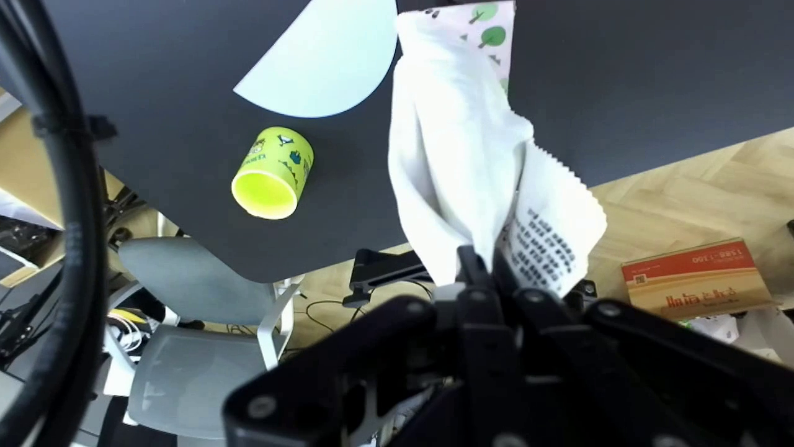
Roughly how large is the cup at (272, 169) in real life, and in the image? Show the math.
True size ≈ 12.8 cm
Opposite edges: (255, 215), (289, 129)
Size in pixels = sqrt((289 - 255)^2 + (215 - 129)^2) = 92 px
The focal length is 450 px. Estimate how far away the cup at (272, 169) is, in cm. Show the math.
Depth = focal length * true size / size in pixels = 450 * 12.8 / 92 = 62.6 cm
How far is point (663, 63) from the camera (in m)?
0.51
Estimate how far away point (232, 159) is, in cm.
69.2
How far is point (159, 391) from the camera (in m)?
1.68
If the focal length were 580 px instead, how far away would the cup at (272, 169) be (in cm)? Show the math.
Depth = focal length * true size / size in pixels = 580 * 12.8 / 92 = 80.7 cm
